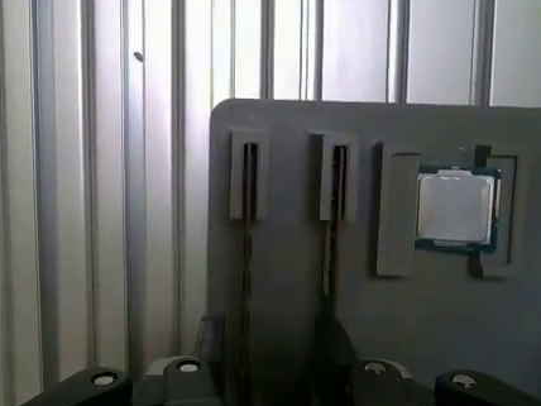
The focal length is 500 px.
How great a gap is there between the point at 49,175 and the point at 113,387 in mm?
144

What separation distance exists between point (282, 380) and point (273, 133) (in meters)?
0.112

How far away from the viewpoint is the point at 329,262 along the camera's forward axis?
0.742ft

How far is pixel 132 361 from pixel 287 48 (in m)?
0.161

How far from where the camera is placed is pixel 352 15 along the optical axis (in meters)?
0.225

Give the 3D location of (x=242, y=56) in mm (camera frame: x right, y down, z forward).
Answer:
(-13, -66, 222)

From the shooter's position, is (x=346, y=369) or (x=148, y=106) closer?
(x=346, y=369)

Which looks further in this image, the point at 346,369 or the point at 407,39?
the point at 407,39

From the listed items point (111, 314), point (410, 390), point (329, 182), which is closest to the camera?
point (410, 390)

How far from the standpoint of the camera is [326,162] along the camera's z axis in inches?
8.07

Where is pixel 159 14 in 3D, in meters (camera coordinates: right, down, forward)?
(-0.049, -0.083, 0.216)

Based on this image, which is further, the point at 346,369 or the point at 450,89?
the point at 450,89

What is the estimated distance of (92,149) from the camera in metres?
0.220

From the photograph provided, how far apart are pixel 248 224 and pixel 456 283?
101 mm

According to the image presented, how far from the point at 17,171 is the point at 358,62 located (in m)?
0.162

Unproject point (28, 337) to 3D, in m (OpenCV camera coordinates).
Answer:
(-0.113, 0.063, 0.226)

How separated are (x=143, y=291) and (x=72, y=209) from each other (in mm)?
50

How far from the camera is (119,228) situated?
0.225 m

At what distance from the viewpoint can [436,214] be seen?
0.224 metres

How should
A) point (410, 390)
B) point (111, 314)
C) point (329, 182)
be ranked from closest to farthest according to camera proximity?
point (410, 390) < point (329, 182) < point (111, 314)

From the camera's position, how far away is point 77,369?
22.9 centimetres

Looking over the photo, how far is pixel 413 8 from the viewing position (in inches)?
8.96

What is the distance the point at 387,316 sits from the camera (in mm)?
233
